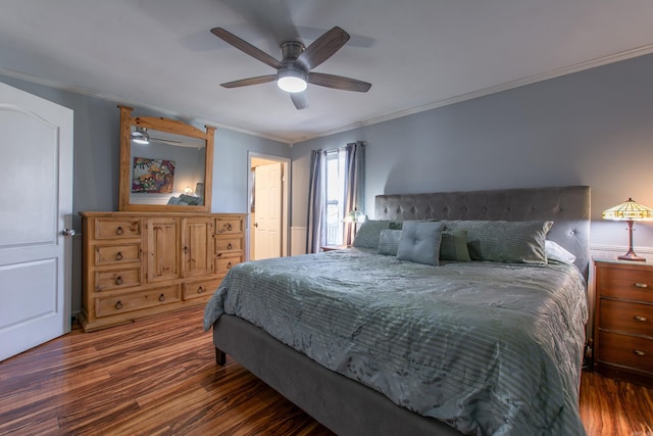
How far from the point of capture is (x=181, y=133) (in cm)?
368

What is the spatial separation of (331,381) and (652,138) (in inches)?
121

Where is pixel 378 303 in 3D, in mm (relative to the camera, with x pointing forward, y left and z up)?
(1283, -232, -387)

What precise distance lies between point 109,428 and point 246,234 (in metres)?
2.85

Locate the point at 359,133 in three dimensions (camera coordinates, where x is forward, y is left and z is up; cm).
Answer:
(417, -49, 124)

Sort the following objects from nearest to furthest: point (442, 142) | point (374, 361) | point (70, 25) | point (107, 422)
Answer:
point (374, 361) < point (107, 422) < point (70, 25) < point (442, 142)

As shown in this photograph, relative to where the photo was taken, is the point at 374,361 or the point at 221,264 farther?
the point at 221,264

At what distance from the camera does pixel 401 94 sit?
316 cm

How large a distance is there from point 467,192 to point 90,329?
405cm

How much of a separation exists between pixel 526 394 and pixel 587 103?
9.30ft

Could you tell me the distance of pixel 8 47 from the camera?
7.53ft

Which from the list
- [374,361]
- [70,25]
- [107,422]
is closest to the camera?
[374,361]

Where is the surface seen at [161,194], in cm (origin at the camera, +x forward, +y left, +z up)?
(354, 205, 29)

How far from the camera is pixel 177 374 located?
204 cm

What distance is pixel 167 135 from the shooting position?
3.59m

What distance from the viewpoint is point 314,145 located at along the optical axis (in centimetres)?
483

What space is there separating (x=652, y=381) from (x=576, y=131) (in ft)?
6.53

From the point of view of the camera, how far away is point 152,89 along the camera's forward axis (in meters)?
3.08

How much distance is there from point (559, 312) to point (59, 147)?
3933 millimetres

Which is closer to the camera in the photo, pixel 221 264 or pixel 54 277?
pixel 54 277

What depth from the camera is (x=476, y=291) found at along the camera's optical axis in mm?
1438

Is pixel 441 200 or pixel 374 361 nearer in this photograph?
pixel 374 361

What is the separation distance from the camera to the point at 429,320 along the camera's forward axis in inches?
43.4
